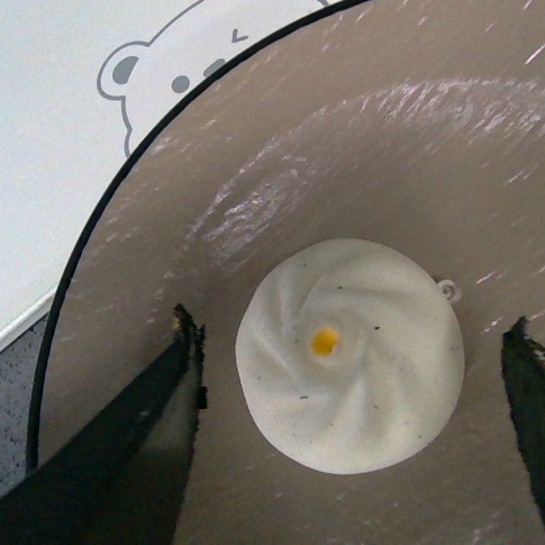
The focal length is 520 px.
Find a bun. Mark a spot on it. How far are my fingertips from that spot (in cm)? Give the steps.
Where the fingertips would meet: pixel (345, 349), depth ≈ 10.2 cm
Bun: pixel (350, 357), depth ≈ 11.9 cm
Ahead = object depth − fingertip depth = 11.9 − 10.2 = 1.7 cm
Right of the fingertips ≈ 0.3 cm
Down from the fingertips ≈ 0.6 cm
Straight-line distance = √(ahead² + right² + down²) = √(1.7² + 0.3² + 0.6²) = 1.8 cm
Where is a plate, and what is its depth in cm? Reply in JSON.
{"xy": [536, 153], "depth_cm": 14.6}
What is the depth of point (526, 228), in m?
0.14
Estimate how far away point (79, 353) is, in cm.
15.4
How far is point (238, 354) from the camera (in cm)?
13.5
